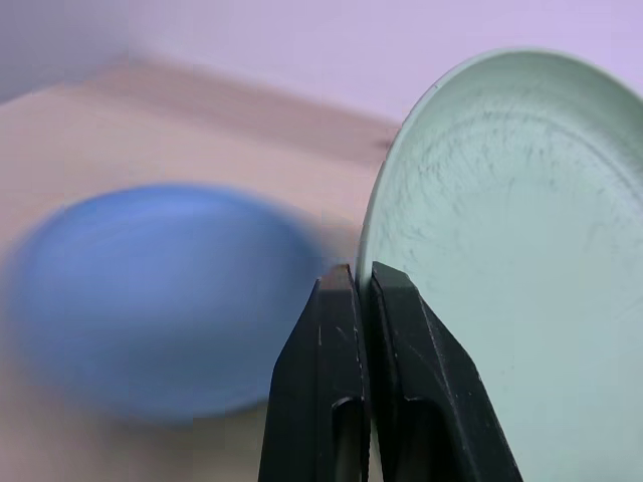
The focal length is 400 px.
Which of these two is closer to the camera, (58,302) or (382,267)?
(382,267)

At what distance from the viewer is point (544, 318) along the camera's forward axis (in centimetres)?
13.8

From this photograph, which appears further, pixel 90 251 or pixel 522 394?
pixel 90 251

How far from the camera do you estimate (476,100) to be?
13.6 cm

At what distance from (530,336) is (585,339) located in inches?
1.13

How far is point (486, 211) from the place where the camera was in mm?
137

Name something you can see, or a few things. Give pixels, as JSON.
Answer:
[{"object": "blue plate", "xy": [150, 301]}]

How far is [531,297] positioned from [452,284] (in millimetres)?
35

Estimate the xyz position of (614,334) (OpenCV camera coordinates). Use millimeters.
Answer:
(113, 36, 152)

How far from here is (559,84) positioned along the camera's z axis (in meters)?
0.150

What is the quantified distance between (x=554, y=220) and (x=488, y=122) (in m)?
0.046

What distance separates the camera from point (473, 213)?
0.135 m

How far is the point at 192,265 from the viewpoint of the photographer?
26.0cm

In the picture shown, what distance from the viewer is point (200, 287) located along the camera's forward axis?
0.247m

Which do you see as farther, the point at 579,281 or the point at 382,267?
the point at 579,281

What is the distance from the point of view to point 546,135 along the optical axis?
0.154 metres

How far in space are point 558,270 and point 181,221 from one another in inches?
9.17

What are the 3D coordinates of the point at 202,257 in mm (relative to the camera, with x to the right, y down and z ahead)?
(-79, 10, 267)
